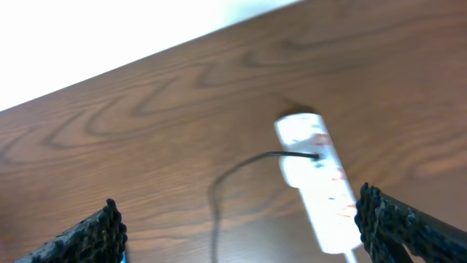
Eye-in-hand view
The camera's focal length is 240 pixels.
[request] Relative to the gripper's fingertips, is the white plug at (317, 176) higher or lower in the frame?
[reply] higher
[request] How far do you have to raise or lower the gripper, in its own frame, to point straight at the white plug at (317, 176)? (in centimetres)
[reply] down by 12.0
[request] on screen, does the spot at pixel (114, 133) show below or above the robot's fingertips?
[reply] above
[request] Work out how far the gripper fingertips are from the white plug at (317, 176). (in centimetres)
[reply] 25.8
